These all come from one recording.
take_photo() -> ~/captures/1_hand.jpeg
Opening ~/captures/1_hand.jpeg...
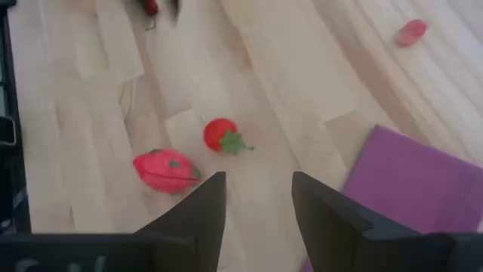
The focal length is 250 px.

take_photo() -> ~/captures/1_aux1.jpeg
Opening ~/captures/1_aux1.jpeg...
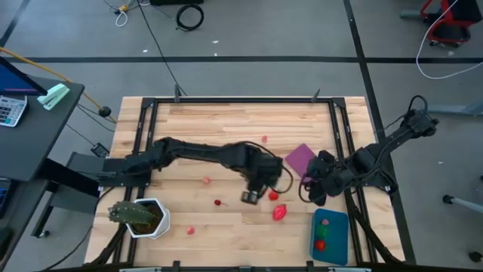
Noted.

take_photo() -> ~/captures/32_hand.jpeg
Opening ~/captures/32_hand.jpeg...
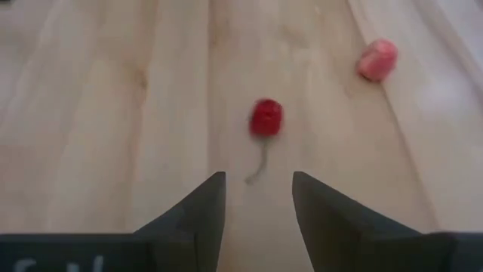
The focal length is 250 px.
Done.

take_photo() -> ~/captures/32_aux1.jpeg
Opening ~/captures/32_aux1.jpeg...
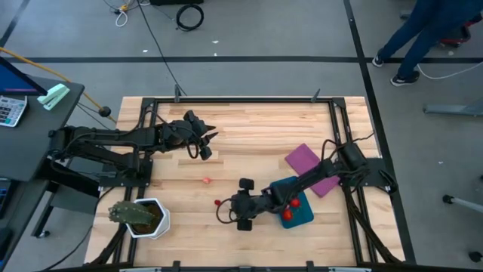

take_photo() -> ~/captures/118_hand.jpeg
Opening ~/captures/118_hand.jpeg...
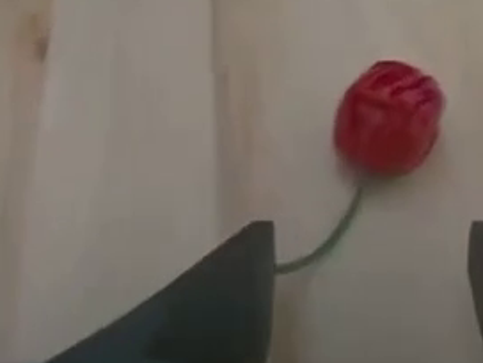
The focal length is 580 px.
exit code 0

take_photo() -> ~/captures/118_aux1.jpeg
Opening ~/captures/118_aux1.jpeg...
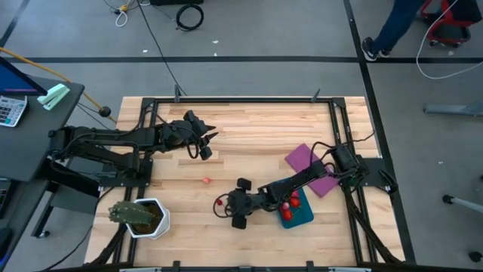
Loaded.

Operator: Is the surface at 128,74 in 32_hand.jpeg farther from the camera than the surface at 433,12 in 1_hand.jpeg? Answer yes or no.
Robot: no
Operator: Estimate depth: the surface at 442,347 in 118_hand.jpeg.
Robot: 111 mm
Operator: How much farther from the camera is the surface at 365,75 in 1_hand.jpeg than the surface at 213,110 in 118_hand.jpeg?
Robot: 150 mm
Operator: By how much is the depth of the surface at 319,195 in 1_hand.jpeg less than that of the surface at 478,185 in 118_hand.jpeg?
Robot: 42 mm
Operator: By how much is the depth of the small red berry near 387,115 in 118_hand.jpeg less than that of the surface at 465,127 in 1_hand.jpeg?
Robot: 145 mm
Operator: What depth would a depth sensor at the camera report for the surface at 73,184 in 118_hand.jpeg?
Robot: 145 mm
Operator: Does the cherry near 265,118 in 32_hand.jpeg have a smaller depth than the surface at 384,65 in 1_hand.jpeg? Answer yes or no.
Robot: yes
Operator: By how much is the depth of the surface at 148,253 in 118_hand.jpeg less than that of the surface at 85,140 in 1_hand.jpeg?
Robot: 194 mm
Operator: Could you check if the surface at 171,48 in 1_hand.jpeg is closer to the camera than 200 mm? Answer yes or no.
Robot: no
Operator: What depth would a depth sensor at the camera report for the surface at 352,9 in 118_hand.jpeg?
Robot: 151 mm
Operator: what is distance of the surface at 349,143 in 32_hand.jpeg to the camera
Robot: 167 mm
